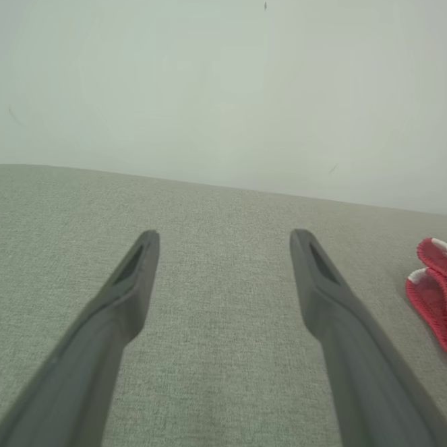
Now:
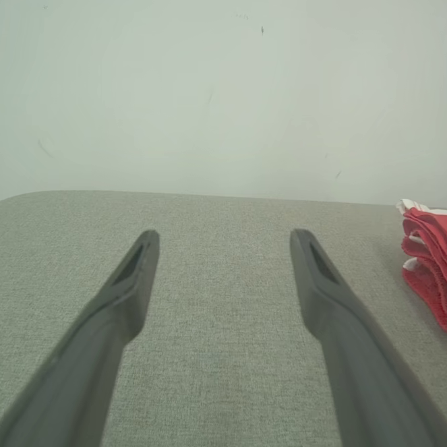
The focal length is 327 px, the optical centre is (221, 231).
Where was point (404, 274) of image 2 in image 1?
[406, 287]
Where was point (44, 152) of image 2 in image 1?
[17, 121]
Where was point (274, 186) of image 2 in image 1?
[265, 178]
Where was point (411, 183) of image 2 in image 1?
[407, 185]
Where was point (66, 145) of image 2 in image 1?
[42, 116]
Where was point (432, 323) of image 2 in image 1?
[431, 348]
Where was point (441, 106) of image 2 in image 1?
[446, 108]
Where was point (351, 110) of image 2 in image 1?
[353, 103]
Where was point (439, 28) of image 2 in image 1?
out of view
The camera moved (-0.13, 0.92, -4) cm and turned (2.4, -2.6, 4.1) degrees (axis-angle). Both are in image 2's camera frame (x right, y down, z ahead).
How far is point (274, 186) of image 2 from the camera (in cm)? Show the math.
Match in image 1: (265, 178)
Lens distortion: small
Corrected for the turn = (265, 178) rotated by (-2.4, 2.6, -4.1) degrees = (276, 188)
Parallax in x = 276 − 274 = 2 px, too small to triangulate
Estimated depth ≈ 67.8 cm
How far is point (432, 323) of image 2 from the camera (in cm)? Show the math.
Match in image 1: (431, 348)
Lens distortion: too large to triangulate
Estimated depth ≈ 27.5 cm
